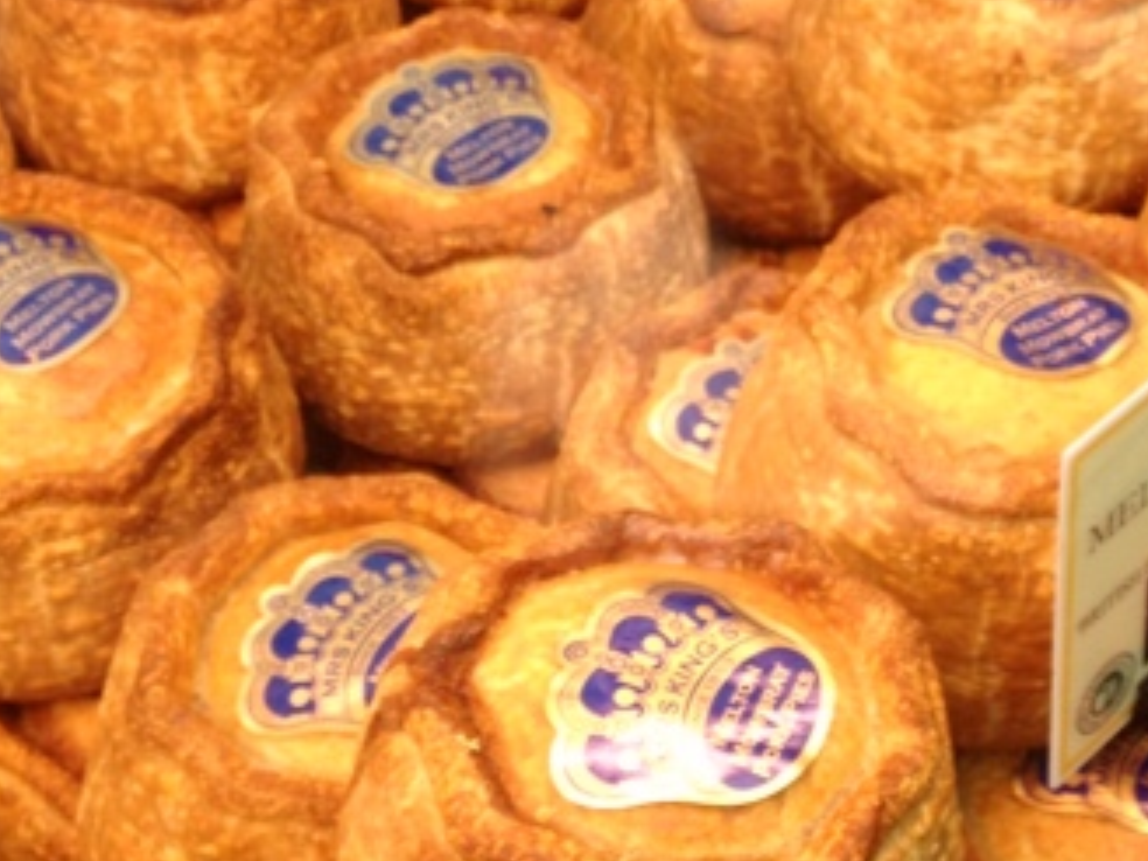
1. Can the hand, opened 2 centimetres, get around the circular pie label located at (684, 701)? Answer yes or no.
No
